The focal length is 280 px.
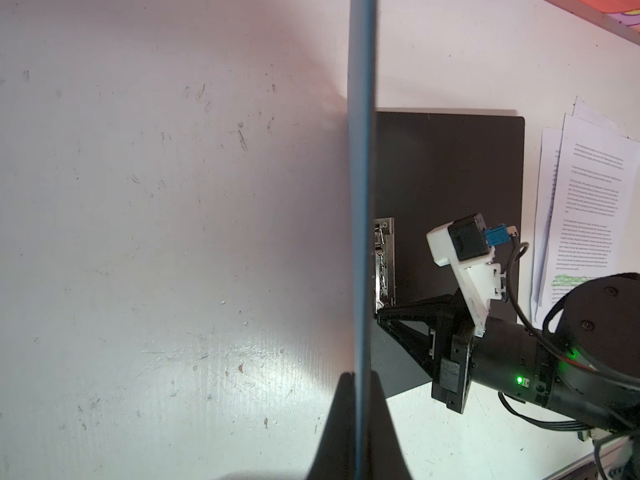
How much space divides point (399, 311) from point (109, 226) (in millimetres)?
260

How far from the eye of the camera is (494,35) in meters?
0.31

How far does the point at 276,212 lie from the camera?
0.27 metres

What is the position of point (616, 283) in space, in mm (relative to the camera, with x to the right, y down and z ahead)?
(184, 25, 156)

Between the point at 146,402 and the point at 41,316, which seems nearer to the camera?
the point at 41,316

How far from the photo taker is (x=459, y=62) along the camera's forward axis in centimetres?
30.3

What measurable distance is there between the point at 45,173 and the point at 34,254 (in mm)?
55

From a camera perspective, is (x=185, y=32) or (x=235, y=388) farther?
(x=235, y=388)

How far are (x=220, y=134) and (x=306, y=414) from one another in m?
0.27

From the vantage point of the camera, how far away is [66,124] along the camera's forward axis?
22.1 cm

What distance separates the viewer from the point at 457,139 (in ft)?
1.03

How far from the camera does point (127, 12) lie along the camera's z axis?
0.22m

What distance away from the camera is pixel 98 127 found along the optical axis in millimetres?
226

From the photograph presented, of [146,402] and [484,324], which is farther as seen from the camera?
[146,402]

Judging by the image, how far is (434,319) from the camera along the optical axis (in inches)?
10.08

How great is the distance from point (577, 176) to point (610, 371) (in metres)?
0.38

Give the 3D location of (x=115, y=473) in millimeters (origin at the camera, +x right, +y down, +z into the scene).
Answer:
(-168, 182, 263)
